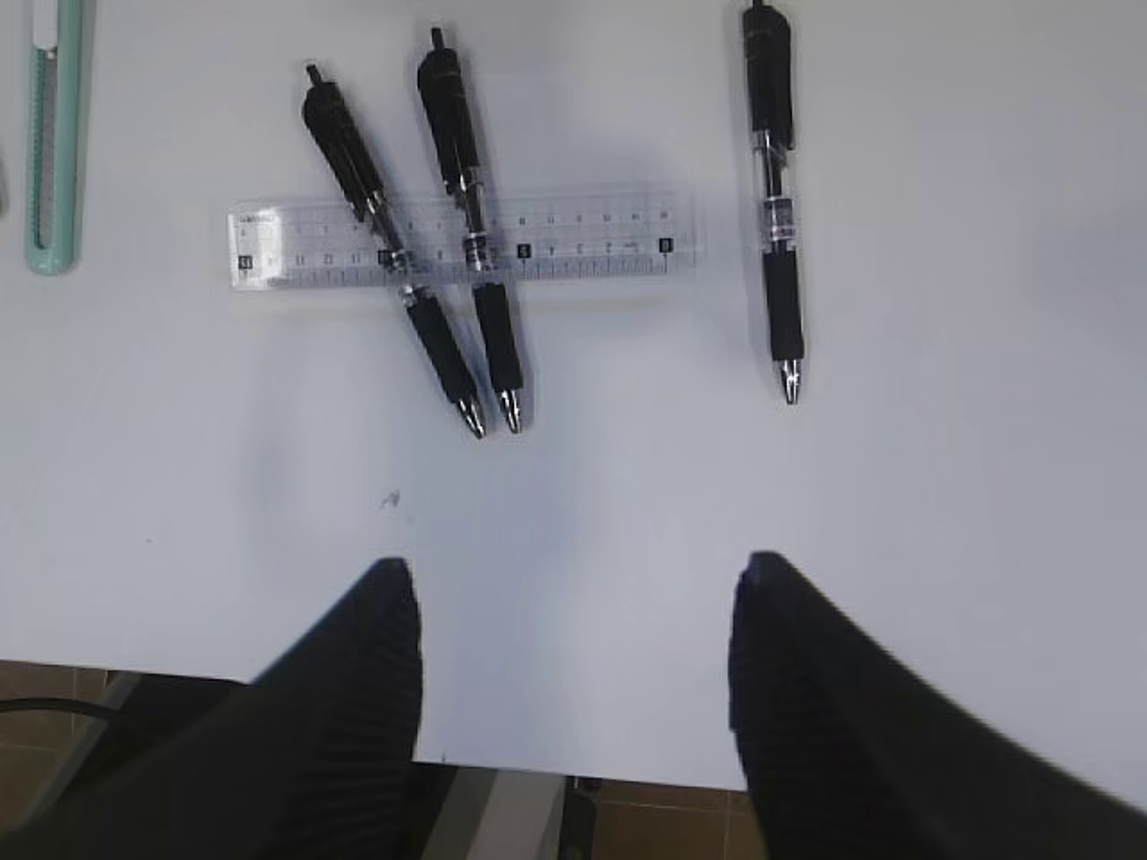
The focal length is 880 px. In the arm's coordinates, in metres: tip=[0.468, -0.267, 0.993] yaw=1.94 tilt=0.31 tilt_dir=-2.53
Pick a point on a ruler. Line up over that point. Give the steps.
Ruler: at (612, 233)
Going straight down, the gripper lands at: (600, 397)
Gap right in the image ≈ 0.003 m
Gap up in the image ≈ 0.059 m
Image right, in the arm's axes = (cos(yaw), sin(yaw)) = (cos(1.94), sin(1.94)) = (-0.361, 0.933)
Image up, in the arm's axes = (-sin(yaw), cos(yaw)) = (-0.933, -0.361)
Move = gap right * image right + gap up * image up = 0.003 * (-0.361, 0.933) + 0.059 * (-0.933, -0.361) = (-0.056, -0.018) m
Target = tip + move = (0.468, -0.267) + (-0.056, -0.018) = (0.412, -0.285) m
Distance to move = sqrt((-0.056)^2 + (-0.018)^2) = 0.059 m
Lined up already (within 0.02 m)? 0.059 >= 0.02, so no
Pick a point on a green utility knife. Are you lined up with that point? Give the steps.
Green utility knife: at (58, 183)
Going straight down, the gripper lands at: (600, 397)
Gap right in the image ≈ -0.200 m
Gap up in the image ≈ 0.077 m
Image right, in the arm's axes = (cos(yaw), sin(yaw)) = (cos(1.94), sin(1.94)) = (-0.361, 0.933)
Image up, in the arm's axes = (-sin(yaw), cos(yaw)) = (-0.933, -0.361)
Move = gap right * image right + gap up * image up = -0.200 * (-0.361, 0.933) + 0.077 * (-0.933, -0.361) = (0.000, -0.214) m
Target = tip + move = (0.468, -0.267) + (0.000, -0.214) = (0.468, -0.481) m
Distance to move = sqrt(0.000^2 + (-0.214)^2) = 0.214 m
Lined up (within 0.02 m)? 0.214 >= 0.02, so no
